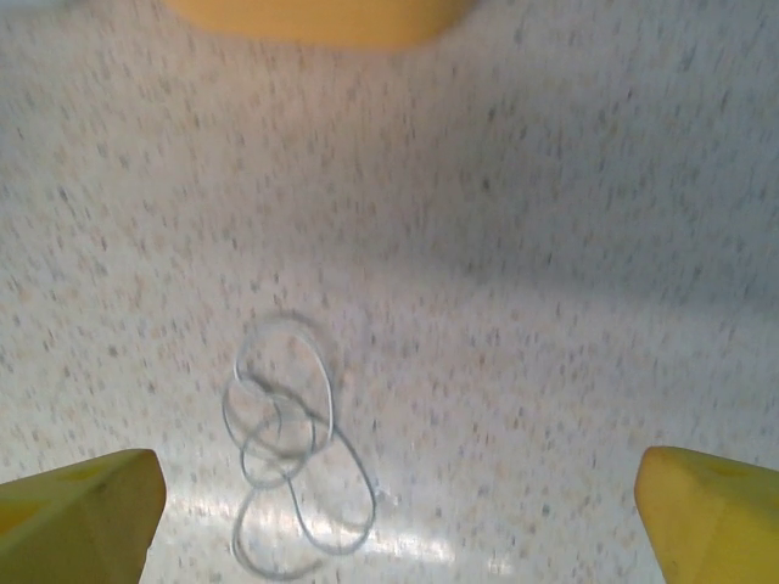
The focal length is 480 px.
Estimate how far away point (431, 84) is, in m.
0.209
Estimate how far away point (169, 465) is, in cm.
21.0
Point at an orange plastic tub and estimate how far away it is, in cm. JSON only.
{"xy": [345, 23], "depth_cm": 17.4}
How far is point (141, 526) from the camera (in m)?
0.088
